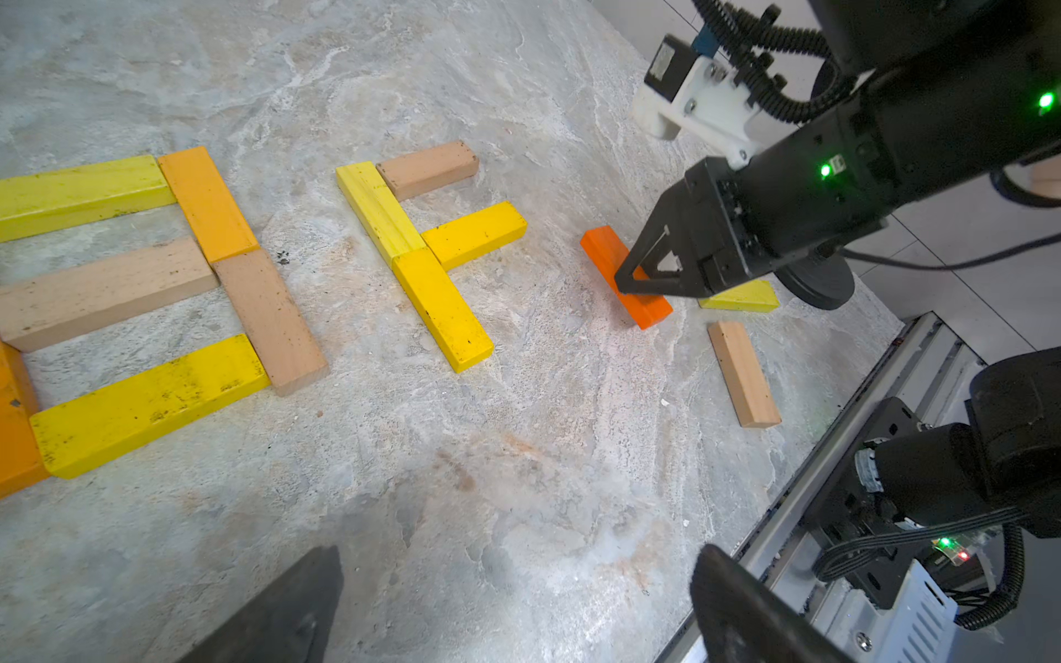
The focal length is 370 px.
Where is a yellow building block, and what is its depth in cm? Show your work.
Position in the image: (458, 332)
Opposite edges: (407, 252), (477, 362)
Apparent span = sqrt((477 - 407)**2 + (362 - 252)**2) = 130 px
Actual span ~ 9.2 cm
Depth = focal length * actual span / apparent span = 370 * 9.2 / 130 = 26.2 cm
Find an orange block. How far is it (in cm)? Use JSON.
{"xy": [605, 250], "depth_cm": 32.1}
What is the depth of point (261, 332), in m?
0.214
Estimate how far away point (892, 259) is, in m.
0.499
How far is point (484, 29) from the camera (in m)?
0.471
